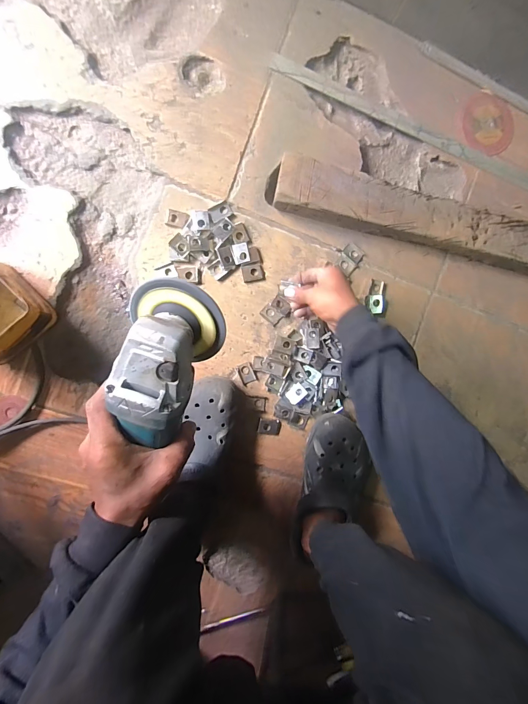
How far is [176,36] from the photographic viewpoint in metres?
0.529

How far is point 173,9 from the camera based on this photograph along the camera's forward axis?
0.528 meters

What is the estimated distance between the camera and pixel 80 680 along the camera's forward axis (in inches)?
6.21

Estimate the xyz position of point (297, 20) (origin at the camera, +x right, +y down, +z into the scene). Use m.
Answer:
(0.056, -0.549, 0.545)

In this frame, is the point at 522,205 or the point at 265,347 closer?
the point at 265,347

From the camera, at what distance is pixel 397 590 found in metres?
0.247

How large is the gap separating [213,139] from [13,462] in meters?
0.601

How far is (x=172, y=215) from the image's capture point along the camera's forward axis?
521mm

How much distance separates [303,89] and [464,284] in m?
0.446

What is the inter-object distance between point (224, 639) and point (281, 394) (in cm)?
44.6

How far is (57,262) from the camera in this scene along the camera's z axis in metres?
0.507

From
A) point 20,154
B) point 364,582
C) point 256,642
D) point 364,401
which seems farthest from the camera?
point 256,642

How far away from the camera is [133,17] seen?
518 mm

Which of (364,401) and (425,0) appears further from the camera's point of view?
(425,0)

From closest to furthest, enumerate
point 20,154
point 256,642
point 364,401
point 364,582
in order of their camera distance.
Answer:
point 364,582 < point 364,401 < point 20,154 < point 256,642

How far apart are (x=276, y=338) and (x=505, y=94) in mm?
620

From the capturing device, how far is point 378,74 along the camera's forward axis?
0.580 meters

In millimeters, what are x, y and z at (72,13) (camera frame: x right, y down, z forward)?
(-289, -512, 498)

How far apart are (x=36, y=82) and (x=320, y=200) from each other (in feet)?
1.488

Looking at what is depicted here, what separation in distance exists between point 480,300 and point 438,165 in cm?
26.5

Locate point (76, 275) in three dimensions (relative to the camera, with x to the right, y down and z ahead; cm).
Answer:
(-29.4, -12.0, 51.8)

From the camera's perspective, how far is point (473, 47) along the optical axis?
22.76 inches
